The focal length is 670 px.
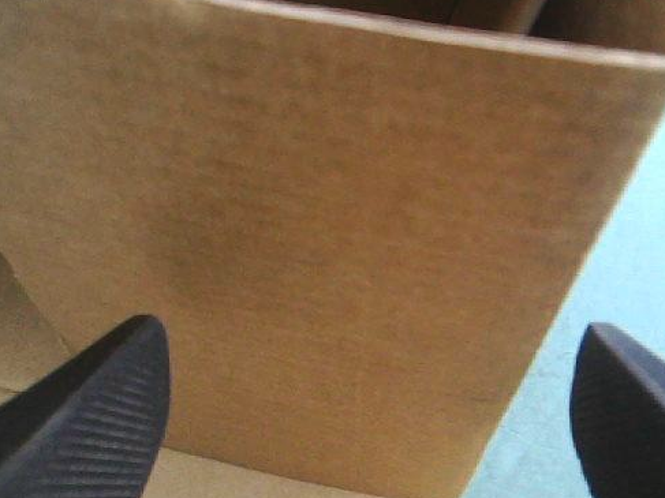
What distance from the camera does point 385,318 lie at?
0.404ft

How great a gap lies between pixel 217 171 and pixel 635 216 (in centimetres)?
21.4

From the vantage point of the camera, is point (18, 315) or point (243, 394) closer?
point (243, 394)

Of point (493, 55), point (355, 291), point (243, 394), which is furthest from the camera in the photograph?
point (243, 394)

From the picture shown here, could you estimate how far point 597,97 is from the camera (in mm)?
73

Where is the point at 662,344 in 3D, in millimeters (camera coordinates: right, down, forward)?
(115, 33, 235)

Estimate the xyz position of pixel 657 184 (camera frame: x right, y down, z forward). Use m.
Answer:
(0.133, -0.026, 0.271)

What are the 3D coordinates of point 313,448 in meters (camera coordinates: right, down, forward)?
(-0.005, 0.054, 0.189)

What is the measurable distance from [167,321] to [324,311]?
0.125 ft

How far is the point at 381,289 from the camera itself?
0.379 feet

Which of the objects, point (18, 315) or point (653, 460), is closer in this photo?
point (653, 460)

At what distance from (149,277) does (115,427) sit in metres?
0.04

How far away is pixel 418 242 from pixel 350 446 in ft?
0.32

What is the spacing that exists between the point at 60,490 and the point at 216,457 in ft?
0.44

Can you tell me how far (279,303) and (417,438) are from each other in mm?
62

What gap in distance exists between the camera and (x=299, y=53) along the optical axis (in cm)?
7.7

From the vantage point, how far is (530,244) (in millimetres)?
96

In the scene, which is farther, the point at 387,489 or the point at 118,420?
the point at 387,489

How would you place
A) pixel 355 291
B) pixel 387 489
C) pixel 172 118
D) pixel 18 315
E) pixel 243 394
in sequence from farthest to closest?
pixel 18 315 > pixel 387 489 > pixel 243 394 > pixel 355 291 > pixel 172 118

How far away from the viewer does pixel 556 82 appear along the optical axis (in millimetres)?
73

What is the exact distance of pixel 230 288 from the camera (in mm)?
127

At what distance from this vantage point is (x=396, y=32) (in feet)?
0.23

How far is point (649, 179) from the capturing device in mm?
273
